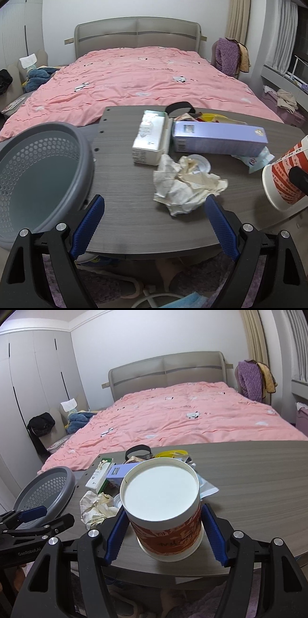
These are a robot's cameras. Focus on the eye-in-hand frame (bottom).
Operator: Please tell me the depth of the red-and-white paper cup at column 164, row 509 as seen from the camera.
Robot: about 0.3 ft
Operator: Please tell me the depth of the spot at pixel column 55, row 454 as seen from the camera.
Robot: about 3.0 ft
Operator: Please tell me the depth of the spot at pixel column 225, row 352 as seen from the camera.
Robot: about 5.3 ft
